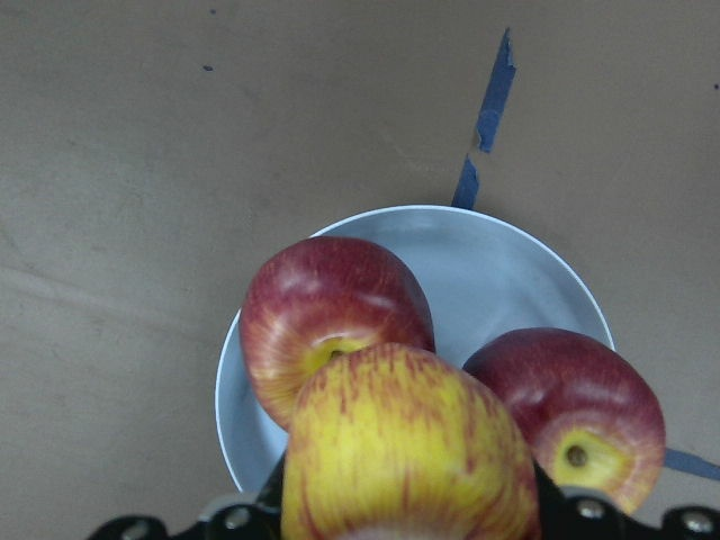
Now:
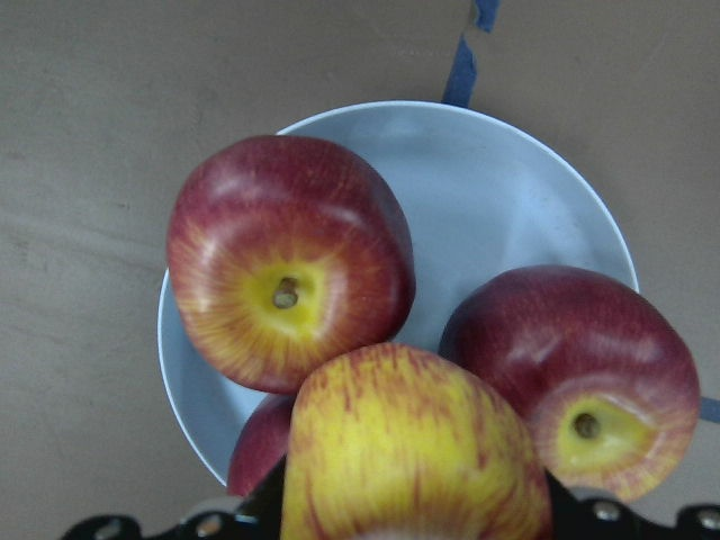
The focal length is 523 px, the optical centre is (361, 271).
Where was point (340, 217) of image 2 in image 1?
[382, 306]
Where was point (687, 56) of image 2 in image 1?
[644, 168]
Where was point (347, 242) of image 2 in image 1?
[386, 324]
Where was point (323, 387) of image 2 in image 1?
moved
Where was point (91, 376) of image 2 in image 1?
[150, 435]
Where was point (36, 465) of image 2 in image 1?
[94, 518]
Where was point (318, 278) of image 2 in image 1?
hidden
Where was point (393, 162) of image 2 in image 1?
[412, 253]
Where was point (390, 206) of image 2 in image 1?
[418, 295]
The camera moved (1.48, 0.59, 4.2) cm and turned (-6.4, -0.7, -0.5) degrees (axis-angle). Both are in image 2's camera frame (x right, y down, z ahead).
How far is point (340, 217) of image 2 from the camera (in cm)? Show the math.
Match in image 1: (382, 306)
Lens distortion: small
Without the rotation = (382, 306) rotated by (6.4, 0.7, 0.5) degrees = (388, 248)
Parallax in x = 388 - 340 = 48 px
Pixels from centre = 388 - 361 = 27 px
Depth = (focal length * move right - pixels from centre * move ahead) / parallax = (523 * 1.48 - 27 * 4.2) / 48 = (774.04 - 113.4) / 48 = 660.64 / 48 = 13.8 cm
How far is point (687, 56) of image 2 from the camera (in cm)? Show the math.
Match in image 1: (644, 168)
Lens distortion: small
Without the rotation = (644, 168) rotated by (6.4, 0.7, 0.5) degrees = (662, 107)
Parallax in y = 107 - 56 = 51 px
Pixels from centre = 107 - 271 = -164 px
Depth = (focal length * move down - pixels from centre * move ahead) / parallax = (523 * 0.59 - (-164) * 4.2) / 51 = (308.57 - (-688.8)) / 51 = 997.37 / 51 = 19.6 cm
